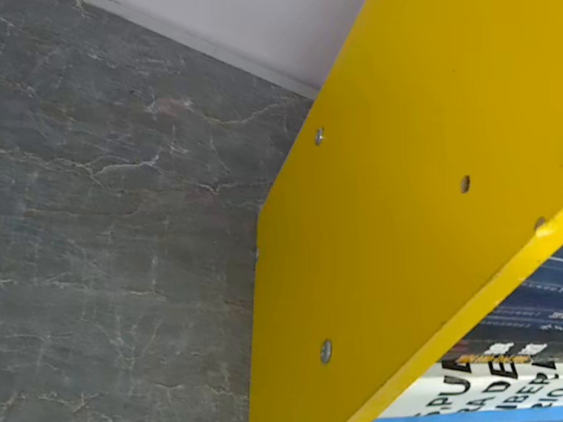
Q: The spot at <305, 61> or the spot at <131, 412>, which one's closer?
A: The spot at <131, 412> is closer.
Q: Give me the difference in range between the spot at <44, 15> and the spot at <387, 197>, the first being farther.
A: Depth difference is 290 mm.
Q: How far away does the spot at <353, 404> sit from the point where this was shot?
A: 256 mm, roughly.
Q: Can you tell how far the spot at <102, 226> is from the camera?
A: It's roughly 464 mm from the lens.
Q: How far are the spot at <169, 84> and the spot at <131, 412> from each other?
A: It comes to 250 mm.
Q: how far the spot at <305, 61> from the spot at <44, 15>
A: It's about 204 mm.
Q: camera to the spot at <169, 84> distance pls
A: It's 545 mm away.
